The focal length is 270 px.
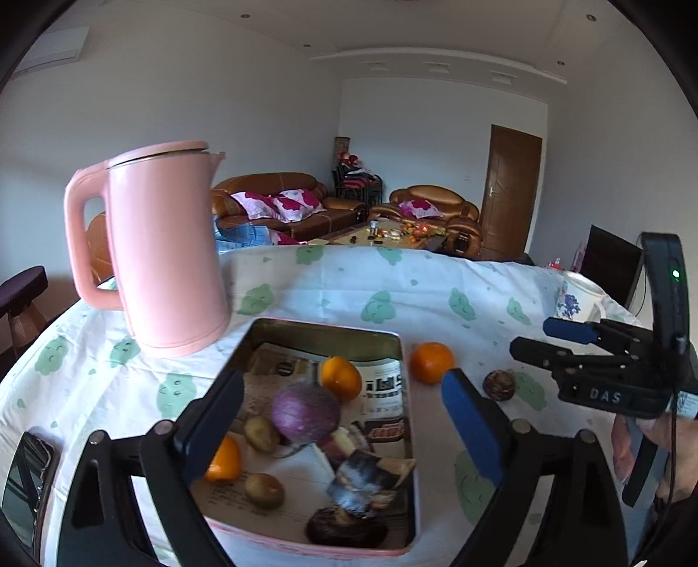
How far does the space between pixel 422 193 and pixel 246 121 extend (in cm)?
259.9

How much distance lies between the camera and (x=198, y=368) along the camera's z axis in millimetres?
248

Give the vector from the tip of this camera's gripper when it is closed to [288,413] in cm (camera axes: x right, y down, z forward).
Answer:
(-3.6, 4.4, 3.9)

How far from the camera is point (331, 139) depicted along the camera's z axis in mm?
4037

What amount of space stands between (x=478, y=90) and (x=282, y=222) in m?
3.800

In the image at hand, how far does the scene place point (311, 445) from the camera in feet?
0.612

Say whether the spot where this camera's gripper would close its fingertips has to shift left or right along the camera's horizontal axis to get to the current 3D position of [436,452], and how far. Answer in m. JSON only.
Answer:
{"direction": "right", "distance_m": 0.079}

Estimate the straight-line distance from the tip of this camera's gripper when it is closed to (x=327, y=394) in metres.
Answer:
0.067

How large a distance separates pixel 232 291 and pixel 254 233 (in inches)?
47.71

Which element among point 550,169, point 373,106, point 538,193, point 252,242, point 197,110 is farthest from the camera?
point 373,106

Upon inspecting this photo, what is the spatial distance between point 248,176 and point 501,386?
9.741 feet

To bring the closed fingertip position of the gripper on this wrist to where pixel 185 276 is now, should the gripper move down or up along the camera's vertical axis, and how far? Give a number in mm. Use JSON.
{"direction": "up", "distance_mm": 58}

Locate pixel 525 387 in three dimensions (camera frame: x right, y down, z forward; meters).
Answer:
(0.216, 0.104, 0.247)

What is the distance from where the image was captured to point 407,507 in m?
0.127

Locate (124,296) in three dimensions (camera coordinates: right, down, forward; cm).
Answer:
(-24.2, -0.2, 22.5)

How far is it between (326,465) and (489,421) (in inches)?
4.60

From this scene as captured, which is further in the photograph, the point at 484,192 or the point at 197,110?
the point at 484,192

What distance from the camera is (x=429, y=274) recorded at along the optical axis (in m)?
0.425

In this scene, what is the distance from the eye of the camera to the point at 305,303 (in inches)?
14.88

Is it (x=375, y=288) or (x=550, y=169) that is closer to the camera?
(x=375, y=288)

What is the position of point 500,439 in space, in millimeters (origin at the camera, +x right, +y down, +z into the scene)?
(48, 43, 63)

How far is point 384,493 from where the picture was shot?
11.5cm

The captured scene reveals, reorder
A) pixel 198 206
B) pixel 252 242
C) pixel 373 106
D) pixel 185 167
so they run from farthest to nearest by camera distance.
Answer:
pixel 373 106
pixel 252 242
pixel 198 206
pixel 185 167

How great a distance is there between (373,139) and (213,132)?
2.767 m

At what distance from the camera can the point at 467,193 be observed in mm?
3649

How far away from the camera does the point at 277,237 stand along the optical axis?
157.1 centimetres

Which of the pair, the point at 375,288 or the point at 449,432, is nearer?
the point at 449,432
